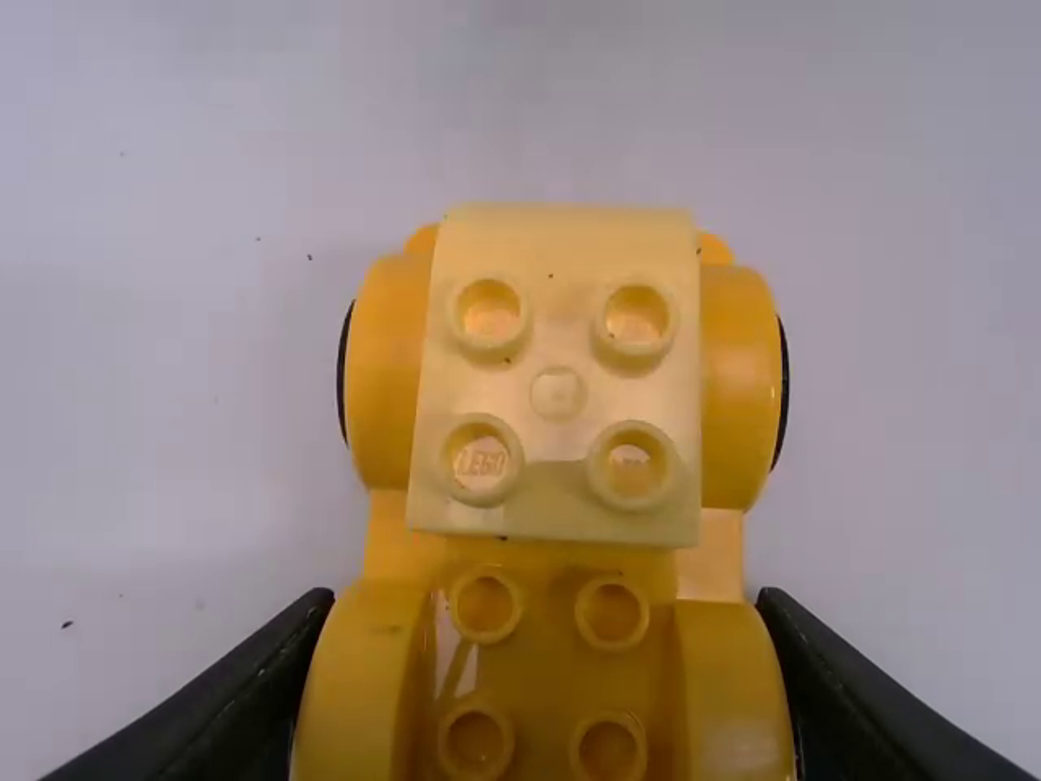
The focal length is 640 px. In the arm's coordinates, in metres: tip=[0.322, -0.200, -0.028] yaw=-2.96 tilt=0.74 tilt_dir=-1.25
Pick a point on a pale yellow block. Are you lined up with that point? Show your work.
Pale yellow block: pixel (557, 396)
Going straight down, the gripper lands at: (537, 627)
Gap right in the picture ~ 0.006 m
Gap up in the picture ~ 0.026 m
Picture right, in the arm's axes = (cos(yaw), sin(yaw)) = (cos(-2.96), sin(-2.96)) = (-0.984, -0.181)
Picture up, in the arm's axes = (-sin(yaw), cos(yaw)) = (0.181, -0.984)
Move = gap right * picture right + gap up * picture up = 0.006 * (-0.984, -0.181) + 0.026 * (0.181, -0.984) = (-0.001, -0.027) m
Target = tip + move = (0.322, -0.200) + (-0.001, -0.027) = (0.321, -0.227) m
Distance to move = sqrt((-0.001)**2 + (-0.027)**2) = 0.027 m
Lined up (within 0.02 m)? 0.027 >= 0.02, so no
